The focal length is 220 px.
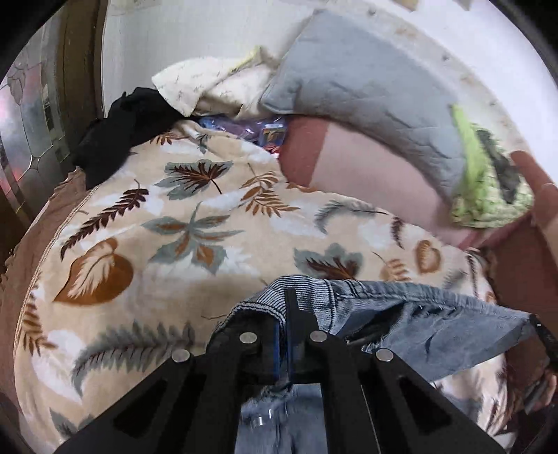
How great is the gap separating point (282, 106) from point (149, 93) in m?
0.354

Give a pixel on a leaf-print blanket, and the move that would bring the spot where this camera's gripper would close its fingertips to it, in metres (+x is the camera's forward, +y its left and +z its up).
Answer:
[175, 244], offset (0.189, 0.167, 0.028)

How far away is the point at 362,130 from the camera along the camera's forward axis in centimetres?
45.1

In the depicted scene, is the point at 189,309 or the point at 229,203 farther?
the point at 229,203

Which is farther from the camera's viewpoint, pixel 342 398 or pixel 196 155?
pixel 196 155

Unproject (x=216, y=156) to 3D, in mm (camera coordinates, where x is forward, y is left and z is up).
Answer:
(450, 141, 191)

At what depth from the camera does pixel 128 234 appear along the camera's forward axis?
10.94 inches

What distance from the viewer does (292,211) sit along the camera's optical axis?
45.3cm

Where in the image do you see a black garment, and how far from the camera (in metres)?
[121,129], 0.352 metres

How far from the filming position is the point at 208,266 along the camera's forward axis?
1.039ft

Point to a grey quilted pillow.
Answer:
(367, 80)

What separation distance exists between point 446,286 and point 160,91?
0.914 metres

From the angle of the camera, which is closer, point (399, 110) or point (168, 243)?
point (168, 243)

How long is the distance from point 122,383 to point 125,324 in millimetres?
86

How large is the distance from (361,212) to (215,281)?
0.398 m

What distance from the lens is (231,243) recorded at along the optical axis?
0.358m

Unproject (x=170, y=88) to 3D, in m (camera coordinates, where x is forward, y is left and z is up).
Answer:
(0.383, 0.269, 0.377)

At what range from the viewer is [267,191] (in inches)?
18.53

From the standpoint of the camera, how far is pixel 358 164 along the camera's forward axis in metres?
0.493

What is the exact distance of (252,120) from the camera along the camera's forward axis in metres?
0.459
